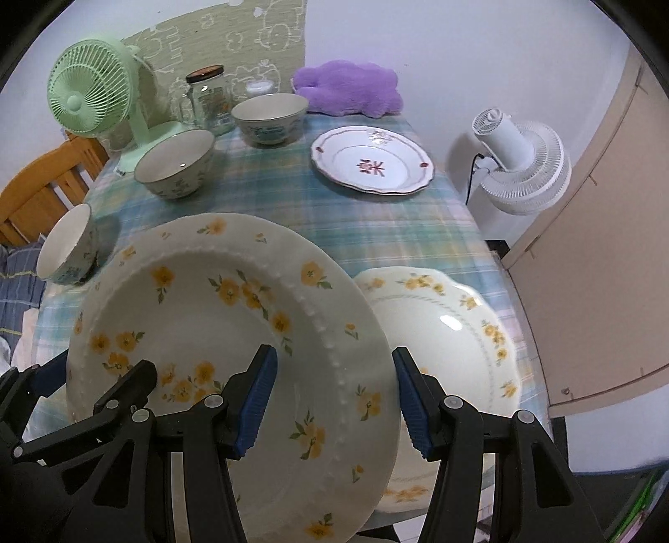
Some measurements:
Straight-line distance, point x=159, y=101 to the white fan at x=522, y=167 in centimetres? A rough figure will do. Spell it out.
Answer:
Eighty-seven centimetres
What's the length of the vector from point x=466, y=112 to point x=293, y=326 in centimetres? A rough figure will do. Spell it out.
Answer:
Seventy-five centimetres
Range to point x=293, y=326 in centimetres? A rough figure will do. Spell it out.
Answer:
Twelve centimetres
